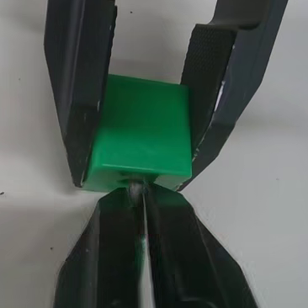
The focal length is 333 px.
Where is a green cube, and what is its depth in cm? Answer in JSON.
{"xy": [140, 136], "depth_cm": 8.5}
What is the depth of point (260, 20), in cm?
7.2
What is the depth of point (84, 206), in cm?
10.5
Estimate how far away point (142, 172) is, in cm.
8.4
